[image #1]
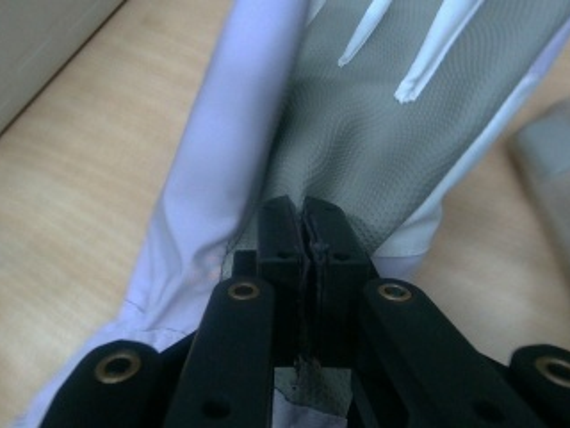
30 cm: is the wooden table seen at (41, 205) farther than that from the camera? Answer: Nope.
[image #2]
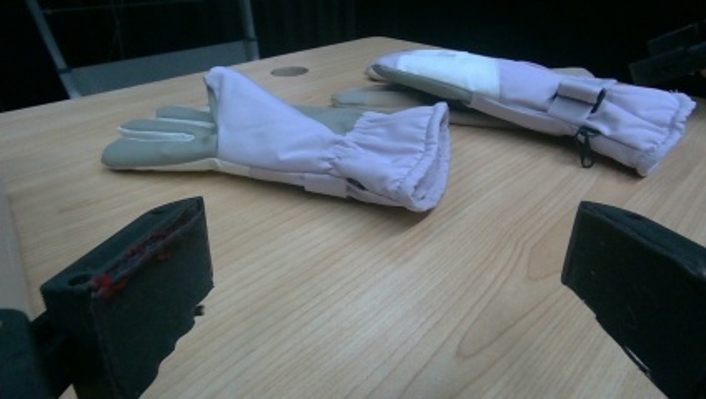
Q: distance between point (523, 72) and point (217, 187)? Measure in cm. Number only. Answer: 25.1
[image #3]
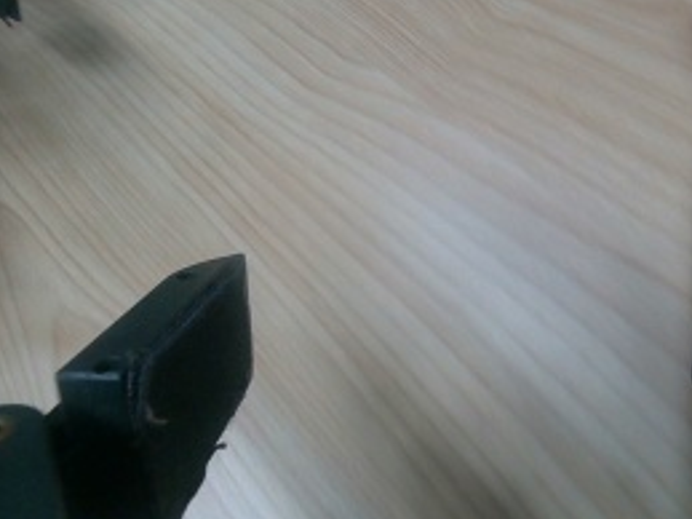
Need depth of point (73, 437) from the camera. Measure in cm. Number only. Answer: 6.8
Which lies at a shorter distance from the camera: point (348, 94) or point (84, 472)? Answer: point (84, 472)
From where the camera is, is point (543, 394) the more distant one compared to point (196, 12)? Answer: Nope.
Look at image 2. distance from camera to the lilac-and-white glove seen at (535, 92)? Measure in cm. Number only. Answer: 27.3
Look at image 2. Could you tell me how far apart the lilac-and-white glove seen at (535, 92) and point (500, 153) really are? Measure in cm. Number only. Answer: 5.3
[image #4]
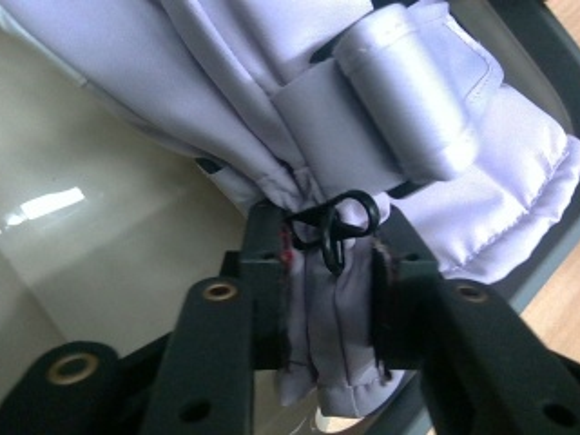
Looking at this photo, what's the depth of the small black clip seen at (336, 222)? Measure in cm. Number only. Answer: 8.9
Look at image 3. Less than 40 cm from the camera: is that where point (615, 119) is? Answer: Yep.
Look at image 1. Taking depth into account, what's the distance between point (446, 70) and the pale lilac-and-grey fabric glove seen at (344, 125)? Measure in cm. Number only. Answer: 3.8
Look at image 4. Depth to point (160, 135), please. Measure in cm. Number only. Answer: 10.8
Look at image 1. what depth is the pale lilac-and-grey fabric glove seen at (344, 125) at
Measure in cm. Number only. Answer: 13.6
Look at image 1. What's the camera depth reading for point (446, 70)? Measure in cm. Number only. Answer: 13.4
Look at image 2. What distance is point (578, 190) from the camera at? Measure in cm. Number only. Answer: 23.4
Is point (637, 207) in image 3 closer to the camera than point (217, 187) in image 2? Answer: Yep.
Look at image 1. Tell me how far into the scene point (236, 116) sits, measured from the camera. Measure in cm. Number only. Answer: 11.4
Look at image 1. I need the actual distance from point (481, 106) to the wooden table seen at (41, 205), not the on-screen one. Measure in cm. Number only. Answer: 20.1
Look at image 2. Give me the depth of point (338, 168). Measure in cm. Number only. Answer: 20.6
